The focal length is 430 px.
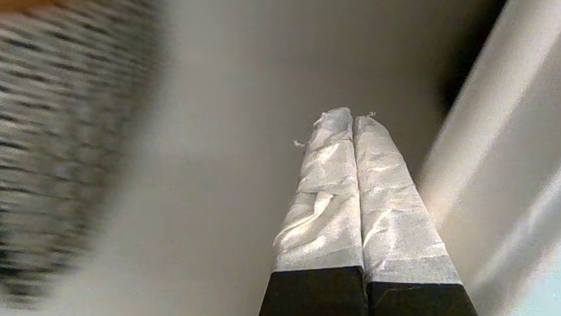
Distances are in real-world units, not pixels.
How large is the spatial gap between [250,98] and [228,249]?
0.291 metres

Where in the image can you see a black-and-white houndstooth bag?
(24, 151)

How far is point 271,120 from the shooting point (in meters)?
0.618

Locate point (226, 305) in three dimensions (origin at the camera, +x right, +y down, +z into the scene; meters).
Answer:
(-0.045, 0.126, 0.373)

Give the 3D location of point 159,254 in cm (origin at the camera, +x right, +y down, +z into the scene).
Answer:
(-11.0, 8.8, 40.4)

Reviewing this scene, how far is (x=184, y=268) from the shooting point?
0.396 m

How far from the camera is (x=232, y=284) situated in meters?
0.390

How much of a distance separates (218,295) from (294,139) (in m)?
0.275

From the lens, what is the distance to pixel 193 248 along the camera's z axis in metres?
0.416

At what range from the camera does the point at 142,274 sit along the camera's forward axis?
383mm

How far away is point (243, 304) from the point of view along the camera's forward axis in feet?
1.235

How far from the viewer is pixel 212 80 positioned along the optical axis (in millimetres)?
655

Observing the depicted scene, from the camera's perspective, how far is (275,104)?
0.652 metres
